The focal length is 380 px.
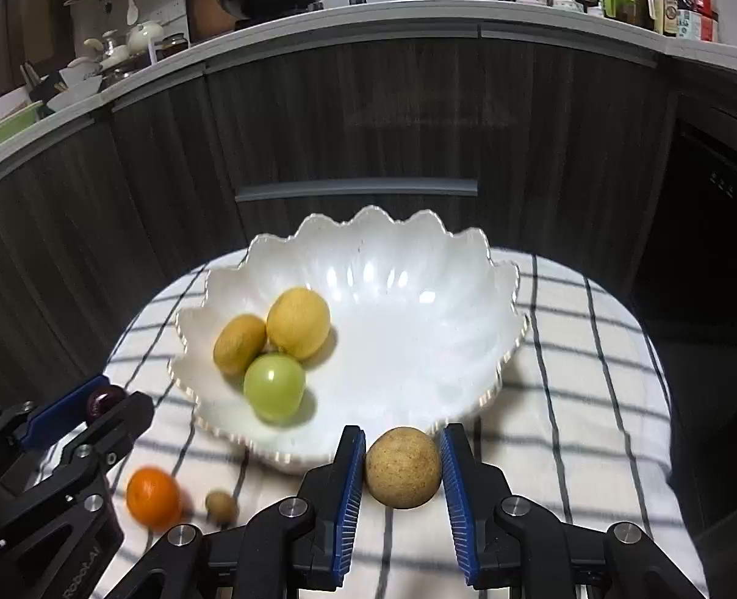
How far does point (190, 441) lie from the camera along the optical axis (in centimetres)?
27.6

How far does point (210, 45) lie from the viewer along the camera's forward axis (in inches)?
24.89

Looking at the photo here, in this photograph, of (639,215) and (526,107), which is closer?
(526,107)

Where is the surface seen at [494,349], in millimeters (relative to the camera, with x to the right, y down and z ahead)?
(90, 36, 259)

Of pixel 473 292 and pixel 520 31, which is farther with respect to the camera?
pixel 520 31

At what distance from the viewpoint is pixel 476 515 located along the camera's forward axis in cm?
6.6

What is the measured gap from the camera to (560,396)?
0.266m

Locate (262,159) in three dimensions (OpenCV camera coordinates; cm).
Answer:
(-25.3, -33.2, 82.3)

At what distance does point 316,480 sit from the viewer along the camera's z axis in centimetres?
8.1

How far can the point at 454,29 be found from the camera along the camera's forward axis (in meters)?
0.557

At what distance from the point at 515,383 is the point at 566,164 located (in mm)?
591

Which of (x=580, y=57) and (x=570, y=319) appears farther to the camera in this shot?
(x=580, y=57)

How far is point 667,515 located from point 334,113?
0.824 meters

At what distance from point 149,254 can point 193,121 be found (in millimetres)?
492

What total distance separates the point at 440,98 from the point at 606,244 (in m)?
0.494

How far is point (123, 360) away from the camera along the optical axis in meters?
0.365

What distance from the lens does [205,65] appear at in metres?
0.682

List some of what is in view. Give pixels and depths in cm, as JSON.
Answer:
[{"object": "tan round fruit", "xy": [402, 468], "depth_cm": 9.3}, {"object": "checked cloth", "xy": [579, 405], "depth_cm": 25.6}]
